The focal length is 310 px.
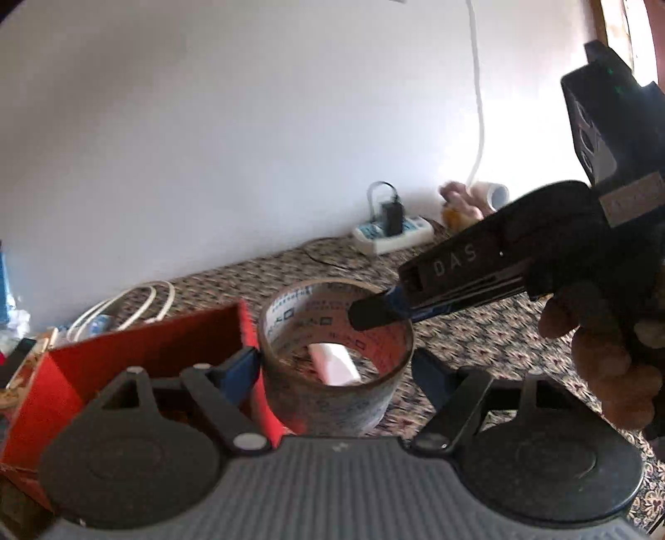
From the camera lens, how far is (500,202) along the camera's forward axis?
0.63 m

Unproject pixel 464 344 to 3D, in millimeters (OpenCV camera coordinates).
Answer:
(162, 92, 386)

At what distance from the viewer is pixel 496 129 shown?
2.372 feet

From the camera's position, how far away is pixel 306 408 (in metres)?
0.12

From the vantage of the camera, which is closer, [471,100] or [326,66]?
[326,66]

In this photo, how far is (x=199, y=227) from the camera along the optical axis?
2.046 ft

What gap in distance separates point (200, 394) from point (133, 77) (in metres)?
0.69

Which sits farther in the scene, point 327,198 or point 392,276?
point 327,198

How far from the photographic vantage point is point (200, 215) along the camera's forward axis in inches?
24.12

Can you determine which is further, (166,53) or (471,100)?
(471,100)

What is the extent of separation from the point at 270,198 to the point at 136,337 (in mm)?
442

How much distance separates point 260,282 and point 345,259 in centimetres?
17.5

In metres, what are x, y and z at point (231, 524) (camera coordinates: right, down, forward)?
(-0.018, 0.040, 0.035)

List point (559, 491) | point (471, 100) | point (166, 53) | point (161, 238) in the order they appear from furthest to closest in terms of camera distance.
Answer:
point (471, 100)
point (161, 238)
point (166, 53)
point (559, 491)

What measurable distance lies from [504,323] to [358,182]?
17.92 inches

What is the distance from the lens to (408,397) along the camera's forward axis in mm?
326

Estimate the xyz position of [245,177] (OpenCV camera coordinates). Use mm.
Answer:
(-208, -208, 611)

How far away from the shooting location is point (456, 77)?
63.6cm

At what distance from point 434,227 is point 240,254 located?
1.480 feet

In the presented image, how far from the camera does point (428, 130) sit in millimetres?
685

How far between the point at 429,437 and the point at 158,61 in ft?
2.36

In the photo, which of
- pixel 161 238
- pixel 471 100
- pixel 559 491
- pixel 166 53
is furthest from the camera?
pixel 471 100

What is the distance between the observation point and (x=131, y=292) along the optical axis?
1.984ft
